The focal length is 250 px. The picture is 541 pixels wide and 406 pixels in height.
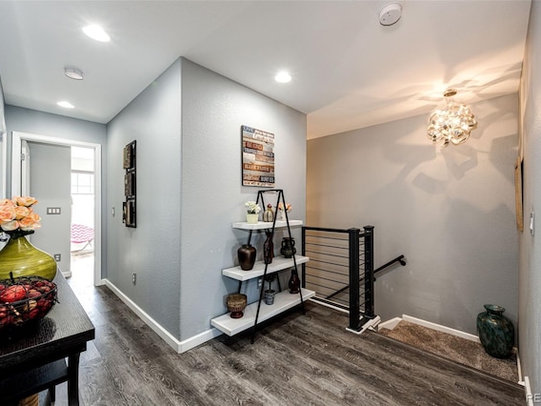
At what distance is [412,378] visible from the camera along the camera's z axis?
1809 mm

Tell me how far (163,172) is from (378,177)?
10.1 feet

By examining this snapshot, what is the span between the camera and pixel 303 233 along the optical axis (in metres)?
3.43

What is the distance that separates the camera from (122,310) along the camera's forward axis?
3.10 metres

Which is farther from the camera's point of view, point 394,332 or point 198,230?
point 394,332

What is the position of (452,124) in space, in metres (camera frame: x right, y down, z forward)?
(1.92, -0.82, 2.56)

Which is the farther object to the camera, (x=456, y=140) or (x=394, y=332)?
(x=394, y=332)

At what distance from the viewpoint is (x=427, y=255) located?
3.41 metres

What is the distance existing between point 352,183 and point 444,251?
64.7 inches

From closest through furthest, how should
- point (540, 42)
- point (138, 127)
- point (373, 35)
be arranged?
point (540, 42) < point (373, 35) < point (138, 127)

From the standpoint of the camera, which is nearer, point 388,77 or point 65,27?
point 65,27

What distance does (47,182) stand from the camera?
14.9 ft

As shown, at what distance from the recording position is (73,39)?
6.64ft

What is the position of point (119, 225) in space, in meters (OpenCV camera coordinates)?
(-2.04, 0.30, 3.54)

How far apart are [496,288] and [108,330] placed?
4342mm

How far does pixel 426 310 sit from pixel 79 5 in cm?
468

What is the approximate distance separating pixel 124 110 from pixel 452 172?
4.38m

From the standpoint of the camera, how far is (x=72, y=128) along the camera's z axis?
377 cm

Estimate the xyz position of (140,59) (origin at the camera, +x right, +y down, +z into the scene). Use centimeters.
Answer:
(-113, -125, 227)

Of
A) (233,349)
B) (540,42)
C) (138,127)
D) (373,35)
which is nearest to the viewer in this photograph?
(540,42)

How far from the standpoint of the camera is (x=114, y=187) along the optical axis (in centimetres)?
372

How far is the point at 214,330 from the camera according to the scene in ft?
8.02

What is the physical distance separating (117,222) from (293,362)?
9.72 feet
